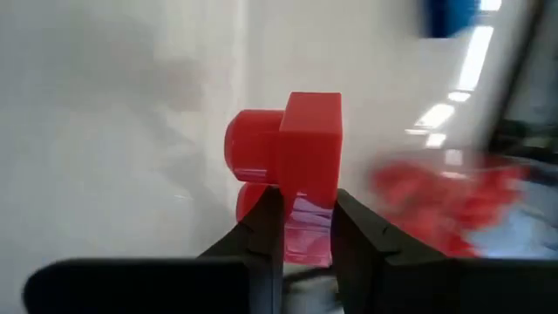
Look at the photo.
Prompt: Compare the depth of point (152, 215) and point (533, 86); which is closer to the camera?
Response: Point (152, 215)

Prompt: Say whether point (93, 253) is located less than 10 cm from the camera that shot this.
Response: Nope

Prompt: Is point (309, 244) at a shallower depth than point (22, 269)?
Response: Yep

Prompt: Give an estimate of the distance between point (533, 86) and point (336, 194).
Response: 48.9 cm

